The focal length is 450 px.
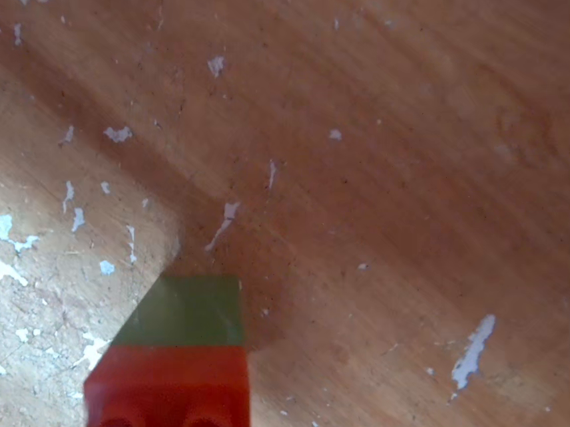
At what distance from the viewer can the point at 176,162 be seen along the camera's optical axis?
0.553 ft

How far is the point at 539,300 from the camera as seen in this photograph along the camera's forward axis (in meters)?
0.19

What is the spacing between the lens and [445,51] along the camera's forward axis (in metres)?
0.18

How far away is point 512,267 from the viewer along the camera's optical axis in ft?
0.61

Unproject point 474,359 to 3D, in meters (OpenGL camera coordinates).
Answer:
(0.066, -0.051, -0.185)

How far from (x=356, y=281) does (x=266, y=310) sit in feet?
0.11

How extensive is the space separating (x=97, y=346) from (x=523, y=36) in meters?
0.19

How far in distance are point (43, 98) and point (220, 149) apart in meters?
0.07

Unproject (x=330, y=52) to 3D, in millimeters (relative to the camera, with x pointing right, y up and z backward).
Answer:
(14, 54, -174)

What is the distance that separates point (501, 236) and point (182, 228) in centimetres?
11.4

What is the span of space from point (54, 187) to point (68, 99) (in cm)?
3.3

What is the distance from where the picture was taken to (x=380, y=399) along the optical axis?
0.596 feet

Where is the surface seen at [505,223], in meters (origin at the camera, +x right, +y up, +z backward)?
(0.074, -0.004, -0.184)

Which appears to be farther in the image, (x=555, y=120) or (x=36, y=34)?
(x=555, y=120)

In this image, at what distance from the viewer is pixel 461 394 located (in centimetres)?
18.5

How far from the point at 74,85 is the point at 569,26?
17.4 cm

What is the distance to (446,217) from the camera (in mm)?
181

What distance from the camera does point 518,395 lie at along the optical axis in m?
0.19

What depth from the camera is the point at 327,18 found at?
173 millimetres
